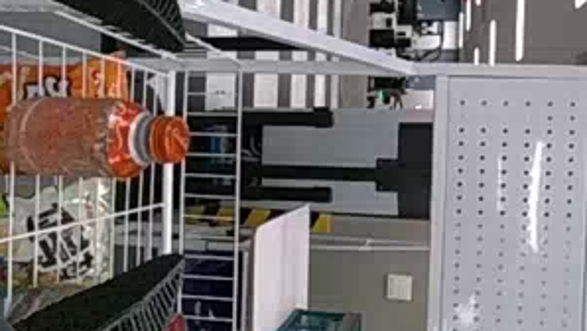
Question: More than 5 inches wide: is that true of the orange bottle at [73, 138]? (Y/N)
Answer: N

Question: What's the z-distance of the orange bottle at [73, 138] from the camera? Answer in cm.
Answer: 31.9 centimetres

